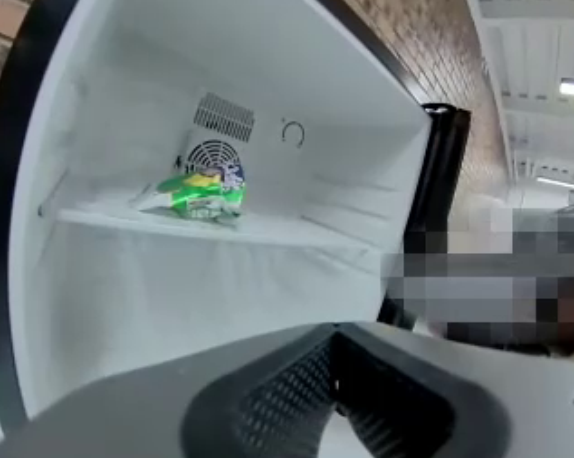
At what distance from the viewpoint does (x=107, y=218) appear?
17.6 cm

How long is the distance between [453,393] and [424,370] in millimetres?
14

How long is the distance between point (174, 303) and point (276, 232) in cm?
21.9

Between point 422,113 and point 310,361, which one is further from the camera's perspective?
point 422,113

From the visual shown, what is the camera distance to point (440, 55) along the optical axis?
40.56 inches

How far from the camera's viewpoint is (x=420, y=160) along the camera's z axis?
13.20 inches

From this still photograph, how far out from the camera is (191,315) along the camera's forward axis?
42.7cm

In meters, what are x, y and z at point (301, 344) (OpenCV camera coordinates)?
(0.004, 0.040, 0.092)

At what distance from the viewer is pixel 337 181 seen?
43.2cm

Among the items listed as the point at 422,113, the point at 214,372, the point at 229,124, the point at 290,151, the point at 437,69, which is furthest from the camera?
the point at 437,69

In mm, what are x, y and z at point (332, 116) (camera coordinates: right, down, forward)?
(69, -176, 398)

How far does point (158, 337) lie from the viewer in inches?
15.54

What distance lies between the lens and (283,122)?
0.423m

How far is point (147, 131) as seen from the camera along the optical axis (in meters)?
0.310

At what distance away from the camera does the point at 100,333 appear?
1.105 ft

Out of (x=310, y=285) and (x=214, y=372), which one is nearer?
(x=214, y=372)

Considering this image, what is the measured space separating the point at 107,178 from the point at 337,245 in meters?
0.295

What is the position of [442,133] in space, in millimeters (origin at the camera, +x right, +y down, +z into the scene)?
(214, -130, 322)

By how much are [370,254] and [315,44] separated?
0.281m

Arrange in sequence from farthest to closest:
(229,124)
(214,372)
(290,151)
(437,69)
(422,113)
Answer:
1. (437,69)
2. (290,151)
3. (229,124)
4. (422,113)
5. (214,372)

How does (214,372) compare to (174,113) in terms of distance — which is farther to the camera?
(174,113)

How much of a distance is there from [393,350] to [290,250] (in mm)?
411

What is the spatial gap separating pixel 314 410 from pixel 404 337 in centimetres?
4.3
